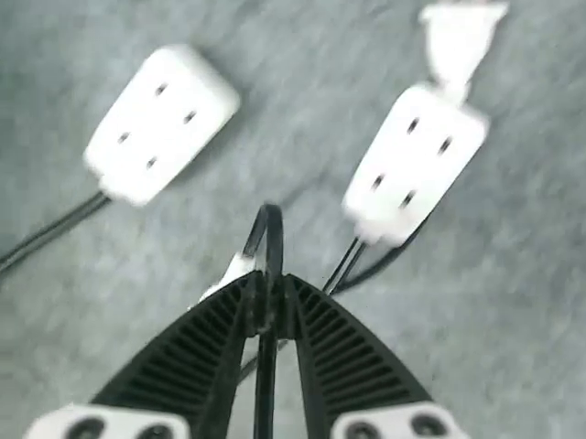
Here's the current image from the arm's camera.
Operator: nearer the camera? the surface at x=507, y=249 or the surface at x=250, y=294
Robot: The surface at x=250, y=294.
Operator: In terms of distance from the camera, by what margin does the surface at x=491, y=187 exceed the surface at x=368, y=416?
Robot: 9.8 centimetres.
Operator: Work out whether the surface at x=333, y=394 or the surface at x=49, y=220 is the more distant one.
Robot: The surface at x=49, y=220.
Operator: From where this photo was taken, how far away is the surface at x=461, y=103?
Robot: 15.6 centimetres.
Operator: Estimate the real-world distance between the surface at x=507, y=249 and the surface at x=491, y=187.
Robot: 3.2 centimetres.
